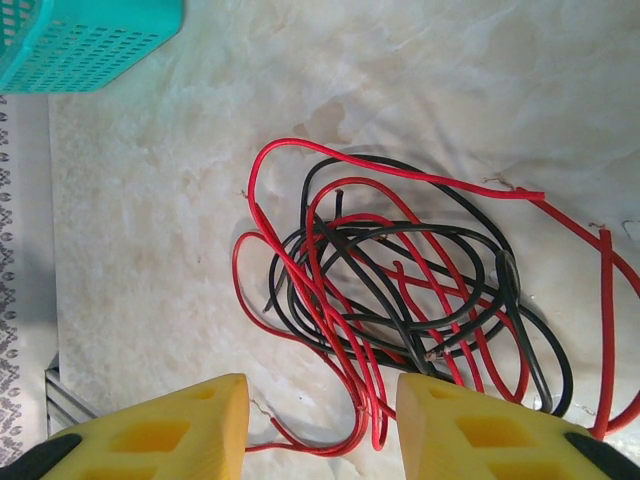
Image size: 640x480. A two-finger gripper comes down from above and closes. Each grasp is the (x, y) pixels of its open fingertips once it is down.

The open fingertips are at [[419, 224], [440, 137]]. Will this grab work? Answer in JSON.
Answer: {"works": false, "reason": "blocked"}

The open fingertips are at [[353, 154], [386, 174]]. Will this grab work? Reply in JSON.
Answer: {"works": false, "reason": "too_narrow"}

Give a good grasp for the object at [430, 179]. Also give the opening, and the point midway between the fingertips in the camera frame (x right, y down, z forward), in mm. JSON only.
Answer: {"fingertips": [[361, 185], [377, 141]], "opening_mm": 24, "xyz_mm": [26, -42, 205]}

